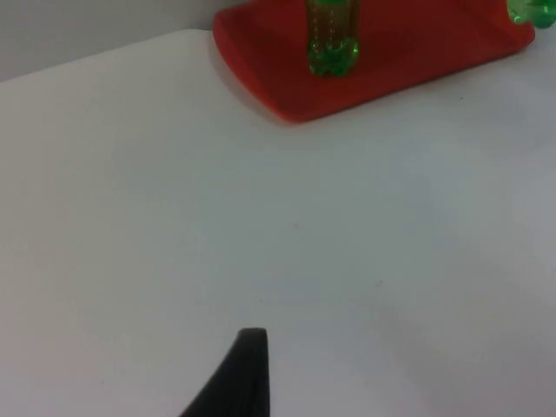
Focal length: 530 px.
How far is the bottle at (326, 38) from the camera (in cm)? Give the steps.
Physical size ≈ 5.7 cm
Edge pixels: (308, 38), (357, 38)
Apparent size = 357 − 308 = 49 px
Depth = focal length × physical size ÷ apparent size = 530 × 5.7 ÷ 49 = 61.7 cm
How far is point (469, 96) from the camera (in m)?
0.618
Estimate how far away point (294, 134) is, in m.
0.593
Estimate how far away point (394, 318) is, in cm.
44.2
